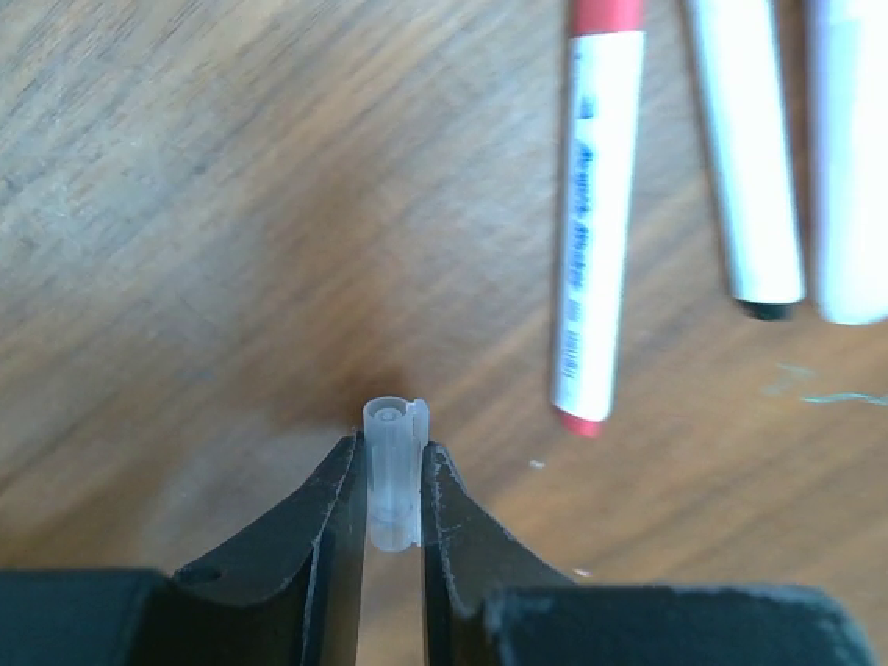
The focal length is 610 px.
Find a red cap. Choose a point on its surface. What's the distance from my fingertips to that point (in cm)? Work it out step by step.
Where the fingertips would meet: at (393, 453), depth ≈ 14.8 cm
Red cap: at (621, 11), depth ≈ 11.6 cm
Ahead = object depth - fingertip depth = 11.6 - 14.8 = -3.2 cm
Right of the fingertips ≈ 4.5 cm
Down from the fingertips ≈ -9.0 cm
Distance = sqrt(ahead^2 + right^2 + down^2) = sqrt((-3.2)^2 + 4.5^2 + (-9.0)^2) = 10.6 cm
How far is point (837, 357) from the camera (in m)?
0.170
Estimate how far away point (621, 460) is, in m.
0.175
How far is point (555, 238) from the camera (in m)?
0.143
